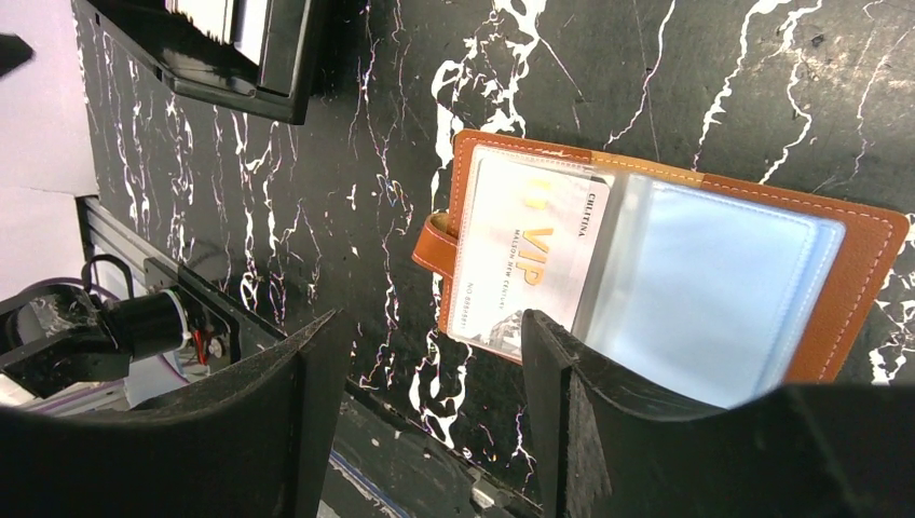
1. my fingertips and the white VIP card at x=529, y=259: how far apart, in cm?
approx. 6.7 cm
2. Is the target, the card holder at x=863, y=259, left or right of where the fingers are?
right
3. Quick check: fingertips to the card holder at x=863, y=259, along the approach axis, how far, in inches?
approx. 0.3 in
